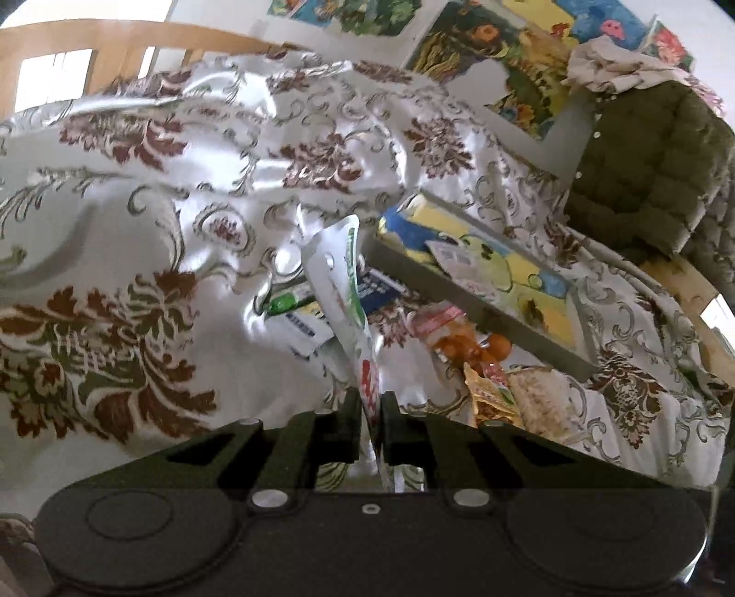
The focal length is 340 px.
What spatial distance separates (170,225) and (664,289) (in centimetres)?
82.7

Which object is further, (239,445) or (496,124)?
(496,124)

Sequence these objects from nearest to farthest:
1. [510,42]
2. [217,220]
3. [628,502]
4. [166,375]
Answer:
[628,502], [166,375], [217,220], [510,42]

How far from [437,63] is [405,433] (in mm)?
1199

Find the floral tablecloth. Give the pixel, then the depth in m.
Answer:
(115, 221), 0.199 m

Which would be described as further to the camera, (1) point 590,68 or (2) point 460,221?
(1) point 590,68

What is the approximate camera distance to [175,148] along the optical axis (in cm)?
30.1

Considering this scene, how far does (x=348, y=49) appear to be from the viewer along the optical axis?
2.954 feet

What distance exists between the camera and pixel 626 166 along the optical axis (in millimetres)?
637

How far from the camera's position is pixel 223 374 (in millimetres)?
212

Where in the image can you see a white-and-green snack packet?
[342, 294]

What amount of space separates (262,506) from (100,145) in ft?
1.15

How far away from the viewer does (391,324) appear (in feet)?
1.07

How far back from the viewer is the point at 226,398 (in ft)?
0.65

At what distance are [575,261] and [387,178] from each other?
1.546 ft

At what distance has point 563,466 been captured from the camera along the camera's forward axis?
2.58 inches

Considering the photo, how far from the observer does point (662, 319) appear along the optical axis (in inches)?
19.05

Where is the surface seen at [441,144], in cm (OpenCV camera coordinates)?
(14.7, -36.3, 64.8)

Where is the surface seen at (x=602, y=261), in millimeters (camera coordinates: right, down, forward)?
(553, -133, 680)
